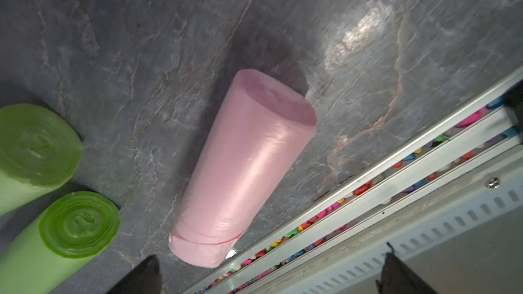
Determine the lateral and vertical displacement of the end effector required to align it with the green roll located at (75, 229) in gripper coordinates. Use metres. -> 0.138 m to the left; 0.041 m down
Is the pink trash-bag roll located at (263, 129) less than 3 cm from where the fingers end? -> No
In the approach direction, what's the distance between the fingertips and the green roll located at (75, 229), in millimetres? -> 59 mm
